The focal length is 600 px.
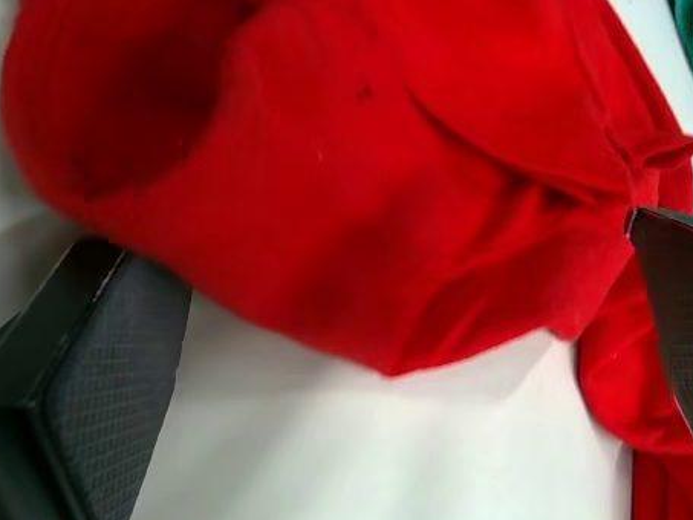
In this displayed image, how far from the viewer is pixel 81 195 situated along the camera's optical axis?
7.7 centimetres

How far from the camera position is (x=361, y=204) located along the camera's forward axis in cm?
11.1

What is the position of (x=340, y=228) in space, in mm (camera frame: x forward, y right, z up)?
(106, -1, 6)

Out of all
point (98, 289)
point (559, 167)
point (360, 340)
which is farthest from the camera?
point (559, 167)

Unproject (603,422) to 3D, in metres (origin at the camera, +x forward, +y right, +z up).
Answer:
(0.198, 0.085, -0.054)

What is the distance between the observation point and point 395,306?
0.12m

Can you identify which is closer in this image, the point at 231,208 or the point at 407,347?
the point at 231,208

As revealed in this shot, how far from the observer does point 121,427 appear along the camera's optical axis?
7.2 cm

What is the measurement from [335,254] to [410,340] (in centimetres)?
2.7

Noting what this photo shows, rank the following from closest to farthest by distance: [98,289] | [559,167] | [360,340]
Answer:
[98,289] → [360,340] → [559,167]

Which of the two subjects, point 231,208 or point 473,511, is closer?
point 231,208

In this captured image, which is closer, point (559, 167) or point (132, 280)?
point (132, 280)

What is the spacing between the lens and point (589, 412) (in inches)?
7.84

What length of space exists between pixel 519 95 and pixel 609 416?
0.367 ft

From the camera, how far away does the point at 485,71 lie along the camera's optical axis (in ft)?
0.49

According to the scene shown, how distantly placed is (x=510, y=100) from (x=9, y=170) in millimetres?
117

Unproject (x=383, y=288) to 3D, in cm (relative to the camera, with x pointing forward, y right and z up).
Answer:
(11.4, 0.7, -0.5)

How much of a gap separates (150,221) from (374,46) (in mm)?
67

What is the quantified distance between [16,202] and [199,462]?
0.05 meters

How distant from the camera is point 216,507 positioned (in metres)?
0.10

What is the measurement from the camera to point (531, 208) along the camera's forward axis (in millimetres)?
153

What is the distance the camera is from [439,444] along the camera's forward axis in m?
0.14

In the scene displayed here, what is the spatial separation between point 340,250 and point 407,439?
4.8 cm
